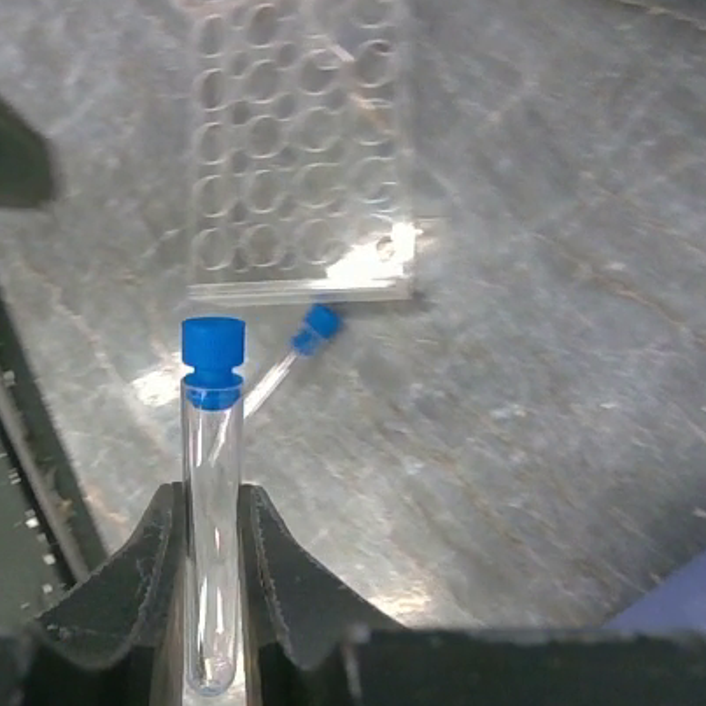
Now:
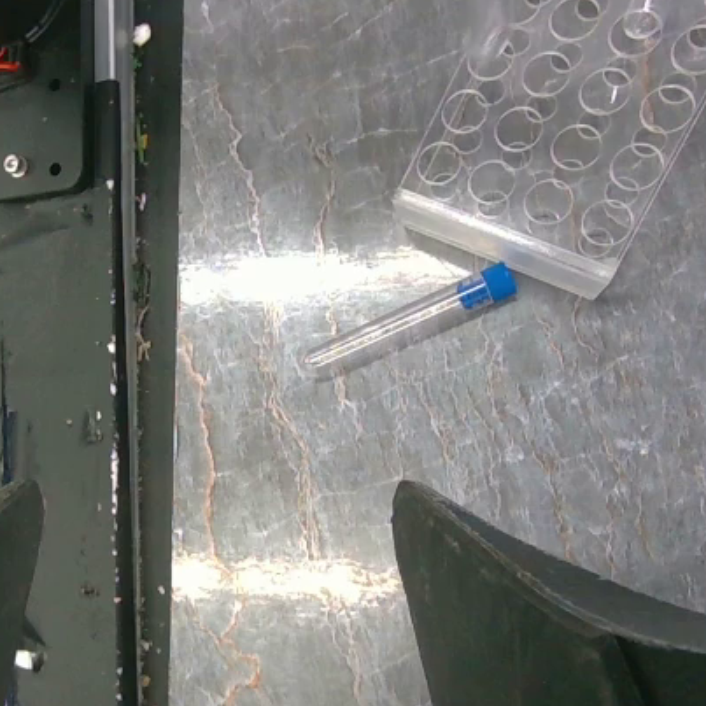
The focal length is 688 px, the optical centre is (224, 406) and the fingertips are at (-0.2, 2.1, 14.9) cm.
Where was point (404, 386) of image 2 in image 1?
[291, 446]
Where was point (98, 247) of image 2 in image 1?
out of view
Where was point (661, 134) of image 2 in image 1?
[379, 143]
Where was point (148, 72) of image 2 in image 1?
out of view
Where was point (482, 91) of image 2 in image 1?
[220, 173]
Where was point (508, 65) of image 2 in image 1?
[230, 142]
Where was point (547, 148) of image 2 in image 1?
[297, 194]
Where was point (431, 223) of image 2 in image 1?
[237, 299]
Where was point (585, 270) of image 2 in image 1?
[386, 278]
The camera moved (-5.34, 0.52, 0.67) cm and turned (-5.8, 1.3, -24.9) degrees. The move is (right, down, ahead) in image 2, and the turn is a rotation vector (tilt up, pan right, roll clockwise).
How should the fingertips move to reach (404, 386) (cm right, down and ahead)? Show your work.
Same point in image 1: (291, 446)
Lens distortion: small
With the camera's turn undone = (291, 446) rotated by (5.8, -1.3, 24.9) degrees = (268, 400)
Parallax in x = 268 - 404 = -136 px
Pixels from centre = 268 - 224 = 44 px
Depth = (focal length * move right - pixels from centre * move ahead) / parallax = (688 * (-5.34) - 44 * 0.67) / (-136) = (-3673.92 - 29.48) / (-136) = -3703.4 / (-136) = 27.2 cm
Right of the camera = (x - centre x) * depth / focal length = (404 - 224) * 27.2 / 688 = 7.1 cm
Down from the camera = (y - centre y) * depth / focal length = (386 - 406) * 27.2 / 688 = -0.8 cm
From the fingertips = (right, down, depth) - fingertips = (7.1, -0.8, 27.2) - (-0.2, 2.1, 14.9) = (7.3, -2.9, 12.3) cm
Between the fingers? no
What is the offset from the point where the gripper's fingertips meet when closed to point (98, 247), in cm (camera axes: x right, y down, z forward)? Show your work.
Same point in image 1: out of view, so can't triangulate
Depth ≈ 31.7 cm
Right of the camera = (x - centre x) * depth / focal length = (98 - 224) * 31.7 / 688 = -5.8 cm
Down from the camera = (y - centre y) * depth / focal length = (247 - 406) * 31.7 / 688 = -7.3 cm
From the fingertips = (right, down, depth) - fingertips = (-5.8, -7.3, 31.7) - (-0.2, 2.1, 14.9) = (-5.6, -9.4, 16.8) cm
Between the fingers? no
